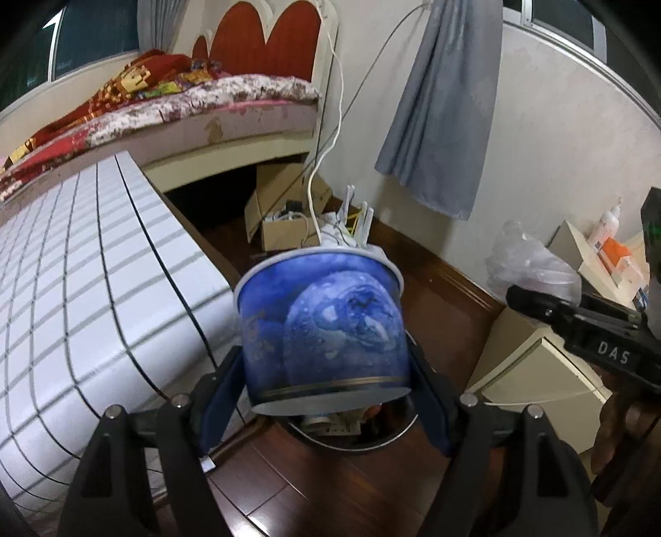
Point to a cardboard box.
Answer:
[281,215]

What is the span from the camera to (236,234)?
0.896 metres

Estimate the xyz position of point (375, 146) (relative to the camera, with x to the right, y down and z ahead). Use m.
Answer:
(0.186, -0.479, 0.796)

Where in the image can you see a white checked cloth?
(83, 289)

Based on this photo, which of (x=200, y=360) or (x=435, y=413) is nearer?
(x=435, y=413)

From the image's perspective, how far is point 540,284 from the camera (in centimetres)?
11.4

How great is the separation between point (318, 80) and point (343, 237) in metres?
0.629

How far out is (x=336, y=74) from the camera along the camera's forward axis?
0.718 meters

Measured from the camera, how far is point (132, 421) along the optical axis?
0.061 meters

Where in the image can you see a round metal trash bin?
[372, 438]

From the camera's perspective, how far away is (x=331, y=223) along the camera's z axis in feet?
3.145

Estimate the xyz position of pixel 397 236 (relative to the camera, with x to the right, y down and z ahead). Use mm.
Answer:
(279, -167, 910)

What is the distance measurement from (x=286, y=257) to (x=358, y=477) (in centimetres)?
51.8

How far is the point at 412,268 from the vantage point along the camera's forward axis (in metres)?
0.880

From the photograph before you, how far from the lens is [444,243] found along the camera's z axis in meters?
0.793

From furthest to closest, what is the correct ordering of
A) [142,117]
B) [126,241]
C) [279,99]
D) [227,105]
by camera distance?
1. [279,99]
2. [227,105]
3. [142,117]
4. [126,241]

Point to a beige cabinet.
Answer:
(537, 376)

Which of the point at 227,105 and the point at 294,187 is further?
the point at 294,187

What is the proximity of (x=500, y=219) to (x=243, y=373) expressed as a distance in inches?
31.42

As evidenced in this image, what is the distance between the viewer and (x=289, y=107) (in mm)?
708

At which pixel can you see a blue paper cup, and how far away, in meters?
[324,331], 0.081 meters

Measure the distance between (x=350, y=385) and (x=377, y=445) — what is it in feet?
0.818
